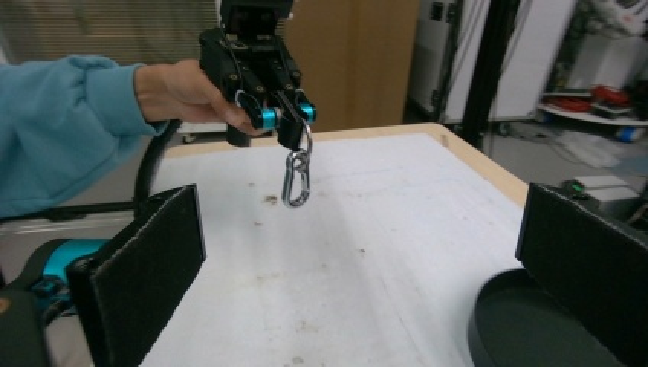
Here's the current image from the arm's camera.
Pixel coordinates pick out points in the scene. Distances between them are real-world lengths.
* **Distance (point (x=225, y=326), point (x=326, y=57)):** 1.79m.
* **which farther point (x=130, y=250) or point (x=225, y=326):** Point (x=225, y=326).
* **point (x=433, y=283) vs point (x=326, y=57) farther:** Point (x=326, y=57).
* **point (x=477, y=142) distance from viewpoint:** 1.44m.
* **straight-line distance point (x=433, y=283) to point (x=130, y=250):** 0.33m.
